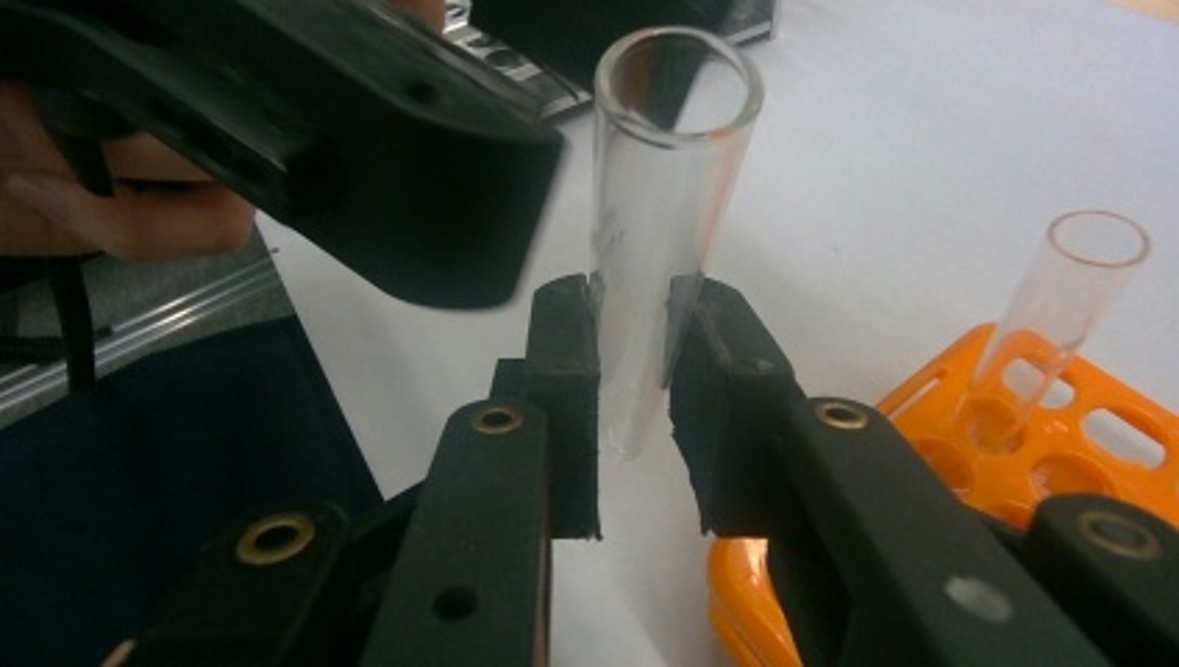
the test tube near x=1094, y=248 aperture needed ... 15 millimeters
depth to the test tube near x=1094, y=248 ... 108 millimeters
